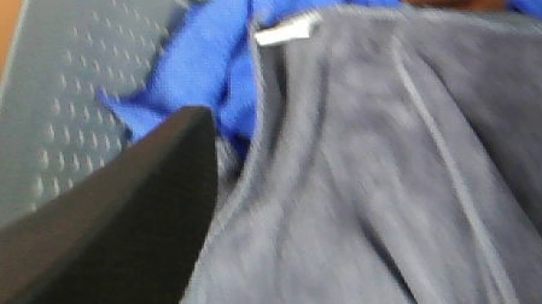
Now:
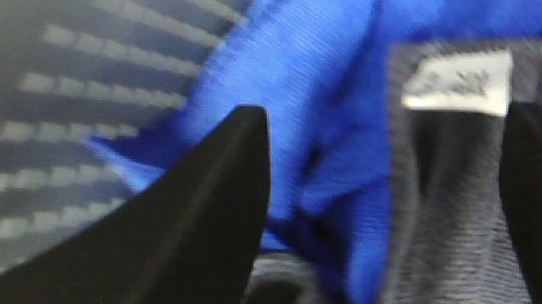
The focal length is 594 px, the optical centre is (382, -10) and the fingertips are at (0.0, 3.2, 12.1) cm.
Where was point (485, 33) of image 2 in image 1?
[310, 8]
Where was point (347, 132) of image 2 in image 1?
[240, 77]
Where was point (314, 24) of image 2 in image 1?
[214, 22]
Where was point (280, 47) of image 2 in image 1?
[196, 38]
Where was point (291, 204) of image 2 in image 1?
[214, 119]
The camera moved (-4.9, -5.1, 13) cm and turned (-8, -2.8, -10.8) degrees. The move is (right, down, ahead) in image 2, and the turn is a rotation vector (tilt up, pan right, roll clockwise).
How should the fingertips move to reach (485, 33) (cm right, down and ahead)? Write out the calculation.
Match in image 1: (310, 8)
Lens distortion: small
Without the rotation = (310, 8) rotated by (8, 2.8, 10.8) degrees = (345, -86)
Disparity in x = 345 - 485 = -140 px
Pixels from centre = 345 - 382 = -37 px
Depth = (focal length * move right - pixels from centre * move ahead) / disparity = (594 * (-4.9) - (-37) * 13) / (-140) = (-2910.6 - (-481)) / (-140) = -2429.6 / (-140) = 17.4 cm
Right of the camera = (x - centre x) * depth / focal length = (485 - 382) * 17.4 / 594 = 3.0 cm
Down from the camera = (y - centre y) * depth / focal length = (33 - (-10)) * 17.4 / 594 = 1.3 cm
Offset = (right, down, depth) - fingertips = (3.0, 1.3, 17.4) - (0.0, 3.2, 12.1) = (3.0, -1.9, 5.3) cm
Between the fingers? no
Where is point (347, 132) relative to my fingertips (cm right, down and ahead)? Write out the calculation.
Match in image 1: (240, 77)
Lens distortion: small
Without the rotation = (240, 77) rotated by (8, 2.8, 10.8) degrees = (265, -31)
Disparity in y = -31 - 132 = -163 px
Pixels from centre = -31 - (-10) = -21 px
Depth = (focal length * move down - pixels from centre * move ahead) / disparity = (594 * (-5.1) - (-21) * 13) / (-163) = (-3029.4 - (-273)) / (-163) = -2756.4 / (-163) = 16.9 cm
Right of the camera = (x - centre x) * depth / focal length = (347 - 382) * 16.9 / 594 = -1.0 cm
Down from the camera = (y - centre y) * depth / focal length = (132 - (-10)) * 16.9 / 594 = 4.0 cm
Offset = (right, down, depth) - fingertips = (-1.0, 4.0, 16.9) - (0.0, 3.2, 12.1) = (-1.0, 0.8, 4.8) cm
Between the fingers? no
